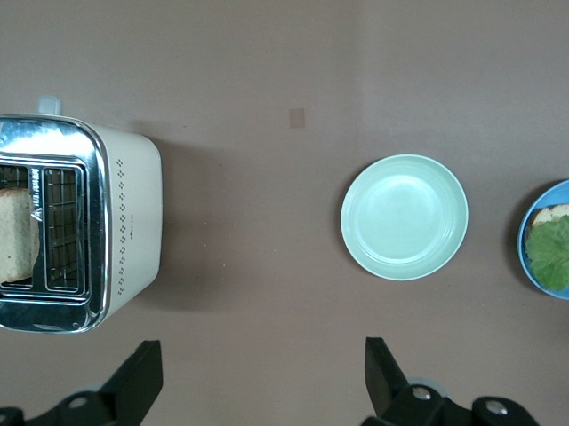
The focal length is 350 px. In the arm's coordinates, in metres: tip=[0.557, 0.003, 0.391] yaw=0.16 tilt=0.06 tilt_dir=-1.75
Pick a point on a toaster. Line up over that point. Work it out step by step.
Toaster: pixel (92, 177)
Going straight down, the gripper lands at: (285, 220)
Gap right in the picture: about -0.203 m
Gap up in the picture: about 0.078 m
Picture right, in the arm's axes = (cos(yaw), sin(yaw)) = (cos(0.16), sin(0.16)) = (0.987, 0.159)
Picture up, in the arm's axes = (-sin(yaw), cos(yaw)) = (-0.159, 0.987)
Move = gap right * picture right + gap up * picture up = -0.203 * (0.987, 0.159) + 0.078 * (-0.159, 0.987) = (-0.213, 0.045) m
Goal = tip + move = (0.557, 0.003) + (-0.213, 0.045) = (0.344, 0.048) m
Distance to move = sqrt((-0.213)^2 + 0.045^2) = 0.218 m
Lined up already (within 0.02 m)? 0.218 >= 0.02, so no
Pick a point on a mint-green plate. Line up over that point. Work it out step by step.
Mint-green plate: pixel (404, 221)
Going straight down, the gripper lands at: (285, 220)
Gap right in the picture: about 0.190 m
Gap up in the picture: about -0.004 m
Picture right, in the arm's axes = (cos(yaw), sin(yaw)) = (cos(0.16), sin(0.16)) = (0.987, 0.159)
Picture up, in the arm's axes = (-sin(yaw), cos(yaw)) = (-0.159, 0.987)
Move = gap right * picture right + gap up * picture up = 0.190 * (0.987, 0.159) + (-0.004) * (-0.159, 0.987) = (0.188, 0.026) m
Goal = tip + move = (0.557, 0.003) + (0.188, 0.026) = (0.745, 0.029) m
Distance to move = sqrt(0.188^2 + 0.026^2) = 0.190 m
Lined up already (within 0.02 m)? 0.190 >= 0.02, so no
